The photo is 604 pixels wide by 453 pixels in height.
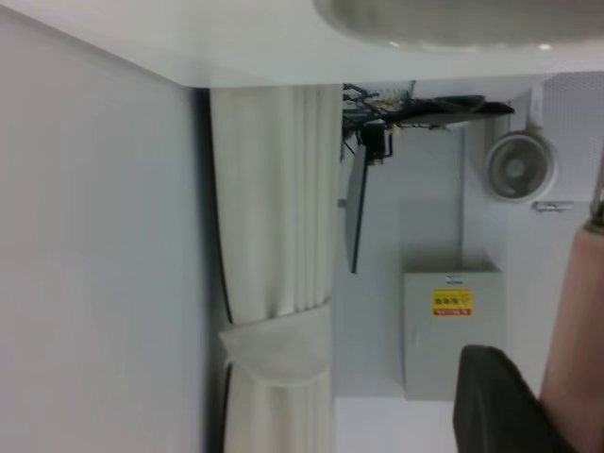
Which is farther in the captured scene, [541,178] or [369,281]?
[369,281]

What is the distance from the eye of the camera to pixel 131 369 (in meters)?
0.630

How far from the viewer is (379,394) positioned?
368.9cm

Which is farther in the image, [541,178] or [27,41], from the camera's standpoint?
[541,178]

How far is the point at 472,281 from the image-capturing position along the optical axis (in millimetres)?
3373

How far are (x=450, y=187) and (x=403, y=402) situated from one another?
1403 mm

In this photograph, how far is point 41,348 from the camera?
456mm

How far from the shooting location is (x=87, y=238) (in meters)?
0.521

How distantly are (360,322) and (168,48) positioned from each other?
320.7cm

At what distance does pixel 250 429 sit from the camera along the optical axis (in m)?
0.899

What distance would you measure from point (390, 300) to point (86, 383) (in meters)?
3.115

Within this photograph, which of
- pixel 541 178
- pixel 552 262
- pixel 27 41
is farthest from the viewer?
pixel 552 262

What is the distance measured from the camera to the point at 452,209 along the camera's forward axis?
131.00 inches

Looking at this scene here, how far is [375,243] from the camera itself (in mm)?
3487

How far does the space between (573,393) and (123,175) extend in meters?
0.538

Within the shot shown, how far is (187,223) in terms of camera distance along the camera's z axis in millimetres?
795

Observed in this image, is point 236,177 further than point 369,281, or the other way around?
point 369,281

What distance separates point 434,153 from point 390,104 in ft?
5.573

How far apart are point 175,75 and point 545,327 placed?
3170 millimetres

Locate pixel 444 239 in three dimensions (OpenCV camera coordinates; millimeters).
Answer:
(867, 46, 3373)

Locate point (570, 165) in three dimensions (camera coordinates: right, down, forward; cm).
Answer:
(135.0, -32.5, 286.1)

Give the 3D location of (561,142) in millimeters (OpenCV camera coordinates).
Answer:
(1296, -439, 2845)

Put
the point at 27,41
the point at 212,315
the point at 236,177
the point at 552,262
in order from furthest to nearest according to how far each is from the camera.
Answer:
the point at 552,262, the point at 212,315, the point at 236,177, the point at 27,41
